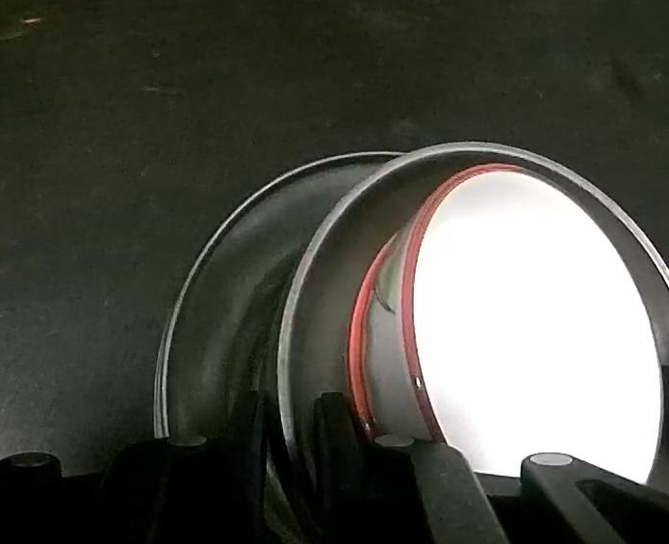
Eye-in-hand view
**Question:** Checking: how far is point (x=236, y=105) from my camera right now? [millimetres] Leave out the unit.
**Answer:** 252

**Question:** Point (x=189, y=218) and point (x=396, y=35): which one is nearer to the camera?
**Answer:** point (x=189, y=218)

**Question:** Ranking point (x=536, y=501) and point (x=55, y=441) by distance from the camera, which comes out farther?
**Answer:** point (x=55, y=441)

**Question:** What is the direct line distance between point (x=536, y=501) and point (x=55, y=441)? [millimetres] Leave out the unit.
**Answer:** 145

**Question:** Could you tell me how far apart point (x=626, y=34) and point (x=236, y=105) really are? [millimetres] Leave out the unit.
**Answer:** 243

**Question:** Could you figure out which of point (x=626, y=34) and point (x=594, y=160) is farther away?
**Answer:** point (x=626, y=34)

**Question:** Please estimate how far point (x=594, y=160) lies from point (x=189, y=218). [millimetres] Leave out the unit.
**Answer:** 190

